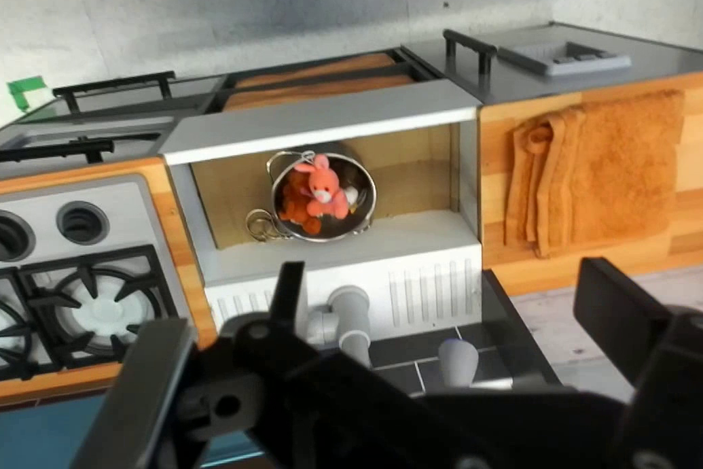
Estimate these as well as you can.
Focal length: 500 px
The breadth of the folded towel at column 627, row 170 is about 7.2 inches.
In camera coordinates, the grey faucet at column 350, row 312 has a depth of 21.7 inches.
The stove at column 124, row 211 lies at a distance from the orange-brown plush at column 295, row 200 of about 7.2 inches.
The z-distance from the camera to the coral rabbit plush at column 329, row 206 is 22.7 inches.
